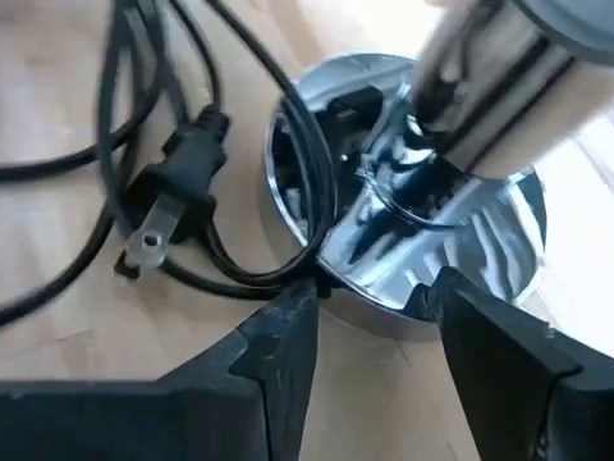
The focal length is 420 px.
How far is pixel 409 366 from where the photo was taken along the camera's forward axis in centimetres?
11.6

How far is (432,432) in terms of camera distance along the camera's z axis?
0.107 metres

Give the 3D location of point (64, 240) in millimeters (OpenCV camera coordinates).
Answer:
(-61, 2, 110)

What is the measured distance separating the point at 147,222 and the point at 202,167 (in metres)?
0.022

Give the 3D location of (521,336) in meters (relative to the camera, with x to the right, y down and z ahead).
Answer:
(0.037, 0.018, 0.068)

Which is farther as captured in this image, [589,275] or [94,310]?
[589,275]

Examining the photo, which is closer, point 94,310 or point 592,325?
point 94,310

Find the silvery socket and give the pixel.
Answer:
(445, 256)

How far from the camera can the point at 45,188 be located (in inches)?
4.52

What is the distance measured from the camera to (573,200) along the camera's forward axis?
6.16 inches

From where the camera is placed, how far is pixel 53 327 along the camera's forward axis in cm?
10.0

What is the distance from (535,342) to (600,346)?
8.9cm

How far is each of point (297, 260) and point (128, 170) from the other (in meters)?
0.056

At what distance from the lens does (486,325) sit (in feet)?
0.249

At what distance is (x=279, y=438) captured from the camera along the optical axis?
70 mm

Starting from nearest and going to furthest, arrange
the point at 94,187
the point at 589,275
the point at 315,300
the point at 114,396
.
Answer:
the point at 114,396 → the point at 315,300 → the point at 94,187 → the point at 589,275

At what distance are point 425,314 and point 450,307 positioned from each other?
16mm

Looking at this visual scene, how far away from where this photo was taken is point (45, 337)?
0.099m
